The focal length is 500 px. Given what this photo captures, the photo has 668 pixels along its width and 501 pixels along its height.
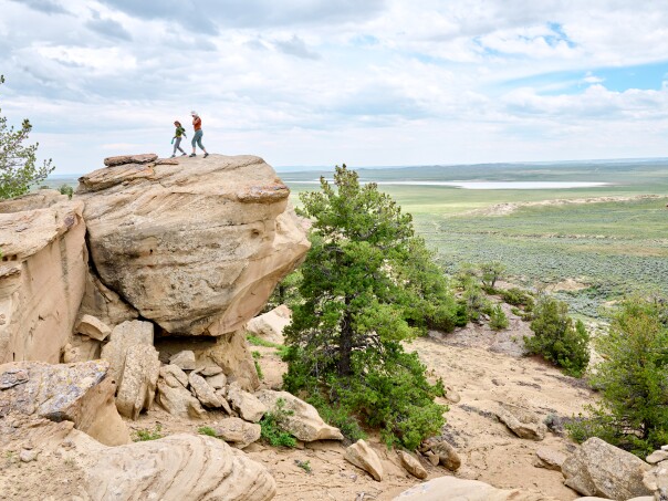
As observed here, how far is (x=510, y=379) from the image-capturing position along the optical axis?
2950 centimetres

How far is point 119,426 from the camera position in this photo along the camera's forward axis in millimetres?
11022

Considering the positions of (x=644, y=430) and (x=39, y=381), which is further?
(x=644, y=430)

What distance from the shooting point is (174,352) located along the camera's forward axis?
17.3m

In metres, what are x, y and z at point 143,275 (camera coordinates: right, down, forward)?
(-6.06, 0.81, 15.81)

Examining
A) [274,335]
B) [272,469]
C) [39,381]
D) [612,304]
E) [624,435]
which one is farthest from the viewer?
[612,304]

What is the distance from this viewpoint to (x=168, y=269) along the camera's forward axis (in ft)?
52.0

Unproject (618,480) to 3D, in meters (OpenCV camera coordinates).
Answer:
(8.64, 6.99, 15.45)

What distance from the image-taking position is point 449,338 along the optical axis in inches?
1503

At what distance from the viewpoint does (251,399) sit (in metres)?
15.4

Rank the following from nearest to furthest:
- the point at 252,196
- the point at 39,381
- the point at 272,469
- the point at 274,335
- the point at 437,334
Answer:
1. the point at 39,381
2. the point at 272,469
3. the point at 252,196
4. the point at 274,335
5. the point at 437,334

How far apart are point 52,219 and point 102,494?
9068mm

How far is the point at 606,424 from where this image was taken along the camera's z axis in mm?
19931

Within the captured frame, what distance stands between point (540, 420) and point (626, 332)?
245 inches

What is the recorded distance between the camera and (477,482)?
10.3 m

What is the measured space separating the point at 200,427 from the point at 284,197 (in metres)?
7.95

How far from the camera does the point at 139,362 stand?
14.2 meters

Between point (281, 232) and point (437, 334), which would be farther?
point (437, 334)

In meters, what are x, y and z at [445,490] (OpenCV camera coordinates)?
(2.23, 4.82, 10.14)

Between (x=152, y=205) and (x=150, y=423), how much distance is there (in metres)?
6.70

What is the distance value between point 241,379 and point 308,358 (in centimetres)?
263

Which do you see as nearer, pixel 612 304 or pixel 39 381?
pixel 39 381

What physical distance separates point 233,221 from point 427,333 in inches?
1022
